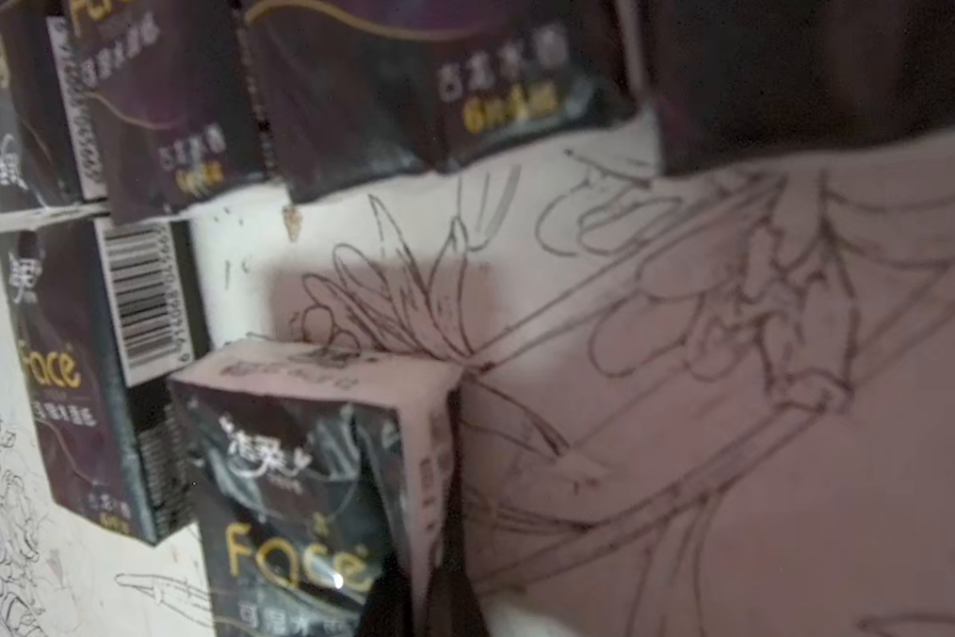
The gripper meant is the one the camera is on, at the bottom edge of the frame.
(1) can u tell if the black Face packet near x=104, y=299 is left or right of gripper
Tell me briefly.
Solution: From what I can see, left.
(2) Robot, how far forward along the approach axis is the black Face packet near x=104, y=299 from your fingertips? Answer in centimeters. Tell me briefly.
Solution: It's 4.1 centimetres.
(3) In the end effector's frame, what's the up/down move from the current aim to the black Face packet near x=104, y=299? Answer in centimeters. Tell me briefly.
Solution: Around 2.7 centimetres up, I think.
